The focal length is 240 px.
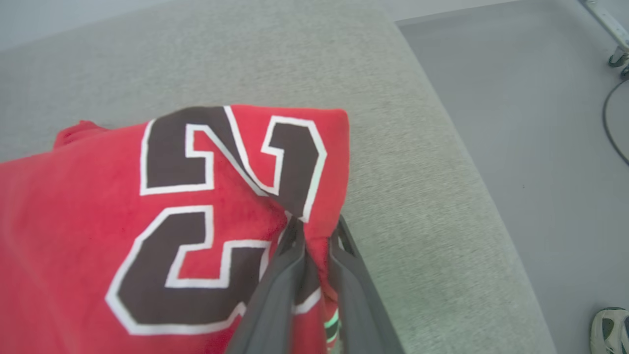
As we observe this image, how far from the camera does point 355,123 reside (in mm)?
186

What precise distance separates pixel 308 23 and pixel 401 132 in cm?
14.1

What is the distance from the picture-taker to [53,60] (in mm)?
212

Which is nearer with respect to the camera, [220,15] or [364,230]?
[364,230]

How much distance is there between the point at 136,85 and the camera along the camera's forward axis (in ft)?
0.641

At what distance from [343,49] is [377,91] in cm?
5.4

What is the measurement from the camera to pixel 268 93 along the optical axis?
19.2 cm

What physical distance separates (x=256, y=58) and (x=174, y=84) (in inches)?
2.78

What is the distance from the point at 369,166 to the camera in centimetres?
17.5

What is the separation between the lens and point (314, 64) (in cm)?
20.6

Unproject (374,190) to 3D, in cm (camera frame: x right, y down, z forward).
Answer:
(4.2, 0.8, 16.9)

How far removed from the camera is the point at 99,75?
200 mm

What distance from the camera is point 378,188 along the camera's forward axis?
0.555ft

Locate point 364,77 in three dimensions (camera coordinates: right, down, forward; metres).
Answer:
(0.043, -0.084, 0.204)

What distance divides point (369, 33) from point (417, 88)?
0.078 metres

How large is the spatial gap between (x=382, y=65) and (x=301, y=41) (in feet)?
0.246

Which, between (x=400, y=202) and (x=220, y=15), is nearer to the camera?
(x=400, y=202)

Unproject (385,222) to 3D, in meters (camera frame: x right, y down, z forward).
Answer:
(0.046, 0.029, 0.158)

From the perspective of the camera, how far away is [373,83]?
20.2 cm

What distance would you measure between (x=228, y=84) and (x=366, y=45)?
0.128 meters
